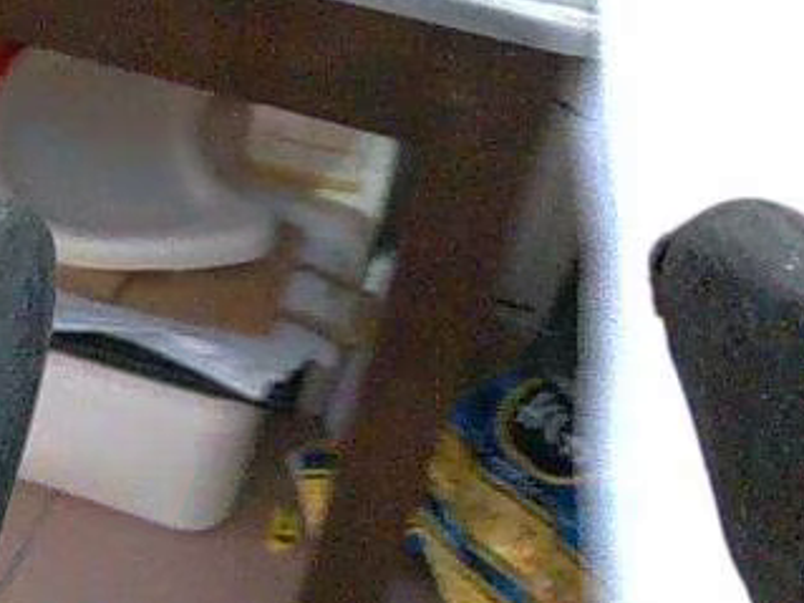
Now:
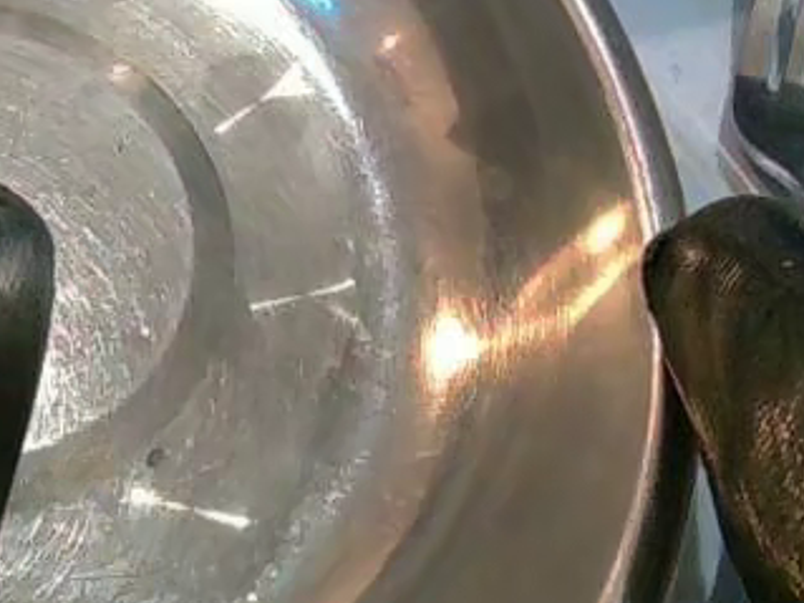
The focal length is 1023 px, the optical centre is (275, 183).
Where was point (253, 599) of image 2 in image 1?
out of view
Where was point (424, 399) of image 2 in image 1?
out of view
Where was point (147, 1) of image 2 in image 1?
out of view
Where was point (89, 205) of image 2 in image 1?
out of view
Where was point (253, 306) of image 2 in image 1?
out of view
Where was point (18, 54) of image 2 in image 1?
out of view
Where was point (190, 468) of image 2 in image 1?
out of view
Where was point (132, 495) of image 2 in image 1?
out of view
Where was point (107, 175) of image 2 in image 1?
out of view
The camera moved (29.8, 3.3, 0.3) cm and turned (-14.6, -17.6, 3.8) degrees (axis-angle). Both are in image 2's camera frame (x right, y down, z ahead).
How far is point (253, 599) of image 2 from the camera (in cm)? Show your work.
Match in image 1: out of view, so can't triangulate
Estimated depth ≈ 11.3 cm
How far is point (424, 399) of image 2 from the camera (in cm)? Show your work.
Match in image 1: out of view, so can't triangulate
Estimated depth ≈ 12.4 cm
